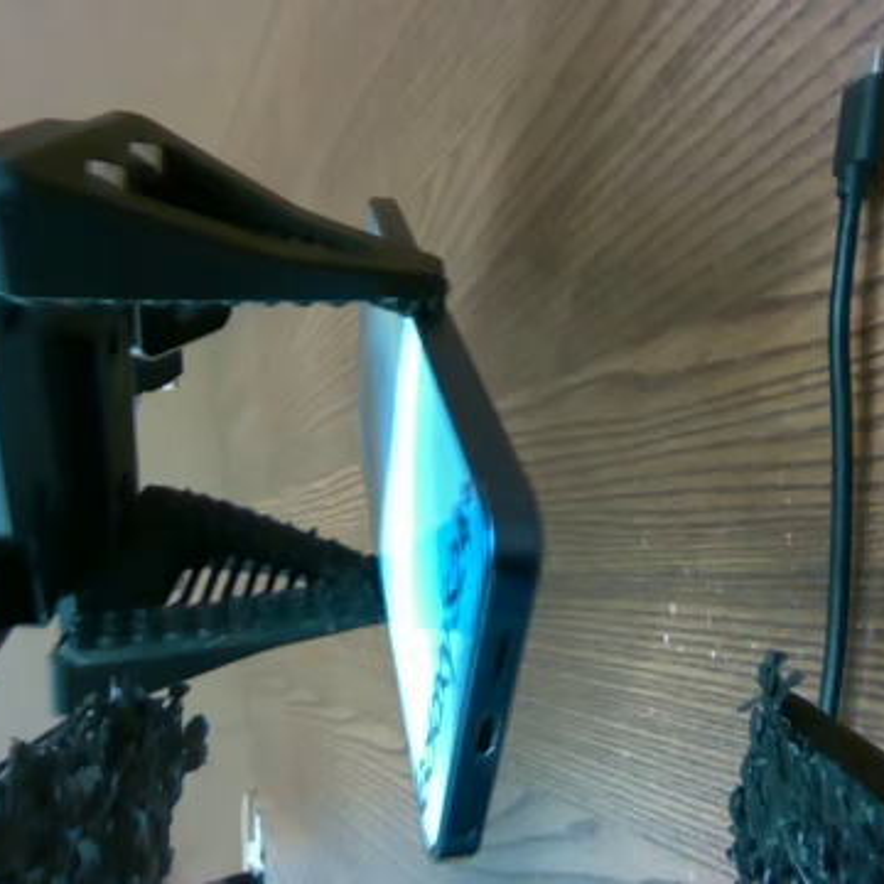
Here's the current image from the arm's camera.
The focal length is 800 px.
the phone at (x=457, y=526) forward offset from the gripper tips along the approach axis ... 27 mm.
